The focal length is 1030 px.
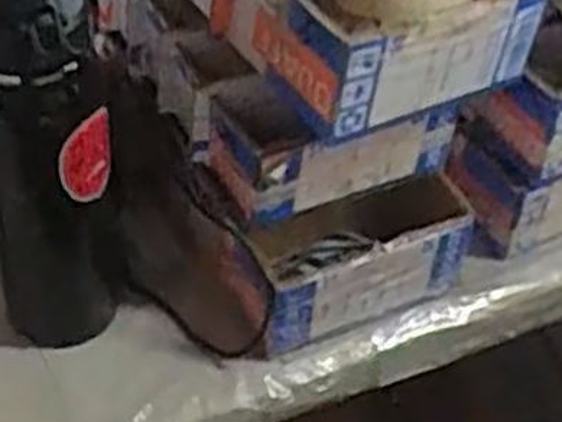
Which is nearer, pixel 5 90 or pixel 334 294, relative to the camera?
pixel 5 90

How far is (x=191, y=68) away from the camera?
0.700m

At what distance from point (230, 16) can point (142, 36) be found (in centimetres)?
13.8

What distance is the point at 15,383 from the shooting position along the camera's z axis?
0.677 meters

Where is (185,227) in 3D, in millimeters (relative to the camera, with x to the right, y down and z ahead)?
(-72, 13, 777)

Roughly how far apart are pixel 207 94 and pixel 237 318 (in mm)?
228

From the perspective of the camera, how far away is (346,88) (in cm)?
57.8

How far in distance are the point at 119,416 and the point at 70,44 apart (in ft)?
0.823

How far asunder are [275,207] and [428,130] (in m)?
0.112

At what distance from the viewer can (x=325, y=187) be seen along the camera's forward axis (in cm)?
66.3

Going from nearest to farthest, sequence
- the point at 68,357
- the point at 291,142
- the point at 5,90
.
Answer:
the point at 5,90, the point at 291,142, the point at 68,357

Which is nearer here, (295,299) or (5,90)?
(5,90)

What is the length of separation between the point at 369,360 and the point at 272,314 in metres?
0.100

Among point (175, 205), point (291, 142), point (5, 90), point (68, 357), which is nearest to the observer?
point (5, 90)

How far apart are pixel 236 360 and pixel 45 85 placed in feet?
0.783

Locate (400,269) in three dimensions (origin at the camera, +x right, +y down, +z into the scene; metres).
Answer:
(0.081, 0.040, 0.702)

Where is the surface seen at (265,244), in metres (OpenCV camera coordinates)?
(-0.011, 0.024, 0.735)

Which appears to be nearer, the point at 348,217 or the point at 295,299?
the point at 295,299

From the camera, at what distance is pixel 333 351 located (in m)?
0.716

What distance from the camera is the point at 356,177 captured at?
0.673m

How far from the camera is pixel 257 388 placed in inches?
26.86

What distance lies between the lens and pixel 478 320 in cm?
74.9

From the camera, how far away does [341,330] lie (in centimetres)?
71.6
